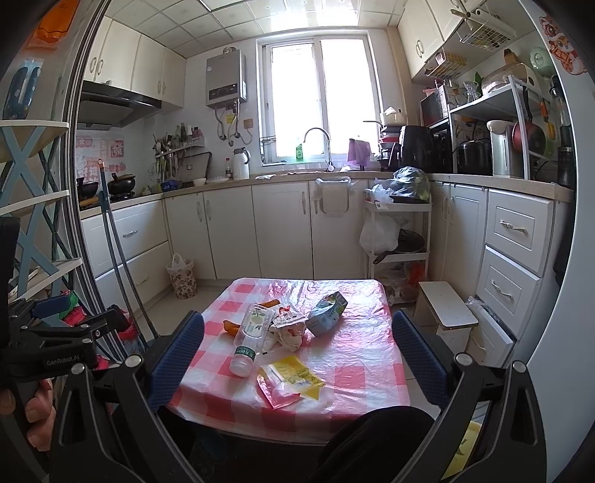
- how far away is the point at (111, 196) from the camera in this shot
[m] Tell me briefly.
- The point at (111, 196) has a depth from the camera of 1.293 meters.
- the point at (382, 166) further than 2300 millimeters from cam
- No
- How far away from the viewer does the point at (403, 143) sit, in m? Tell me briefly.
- The distance between the lens and the point at (403, 143) is 1.229 meters.
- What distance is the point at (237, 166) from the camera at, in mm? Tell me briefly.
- The camera is separated from the point at (237, 166) by 1801 millimeters.
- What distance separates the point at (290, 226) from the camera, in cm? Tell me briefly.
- The camera is separated from the point at (290, 226) by 148.7 centimeters.
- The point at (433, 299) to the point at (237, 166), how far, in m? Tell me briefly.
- The estimated distance from the point at (237, 166) to the point at (433, 299) is 1.719 meters.
